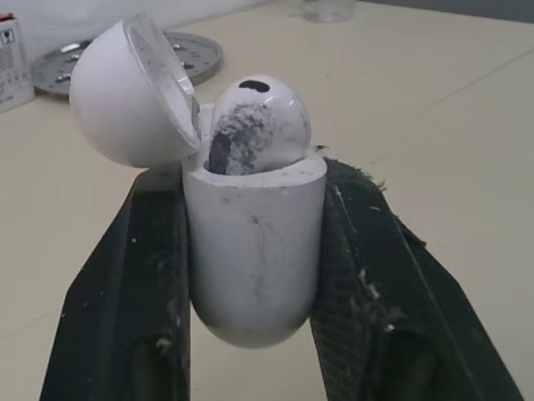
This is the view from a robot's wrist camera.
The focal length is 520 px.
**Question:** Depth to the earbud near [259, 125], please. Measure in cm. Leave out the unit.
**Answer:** 7

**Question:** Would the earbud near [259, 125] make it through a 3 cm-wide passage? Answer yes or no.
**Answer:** Yes

